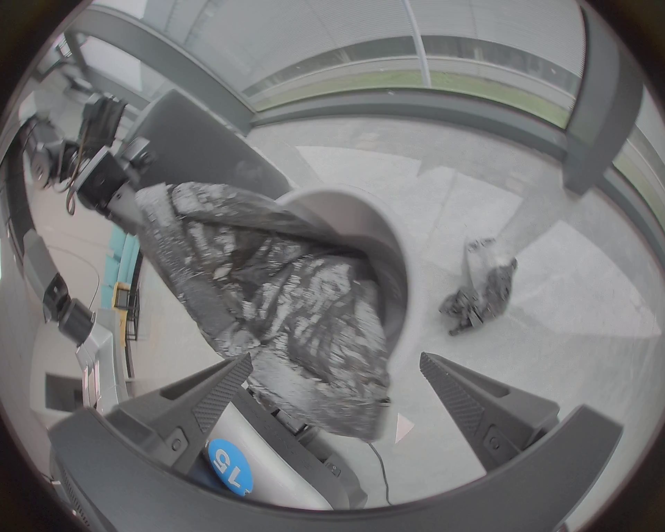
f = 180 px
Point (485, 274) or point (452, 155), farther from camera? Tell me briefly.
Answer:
That's point (452, 155).
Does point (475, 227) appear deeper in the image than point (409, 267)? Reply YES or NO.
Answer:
YES
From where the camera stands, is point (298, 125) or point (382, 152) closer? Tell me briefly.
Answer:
Point (382, 152) is nearer.
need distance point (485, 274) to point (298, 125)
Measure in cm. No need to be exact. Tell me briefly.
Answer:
I'd say 81 cm.
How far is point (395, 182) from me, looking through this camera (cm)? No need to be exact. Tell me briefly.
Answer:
I'd say 38 cm.
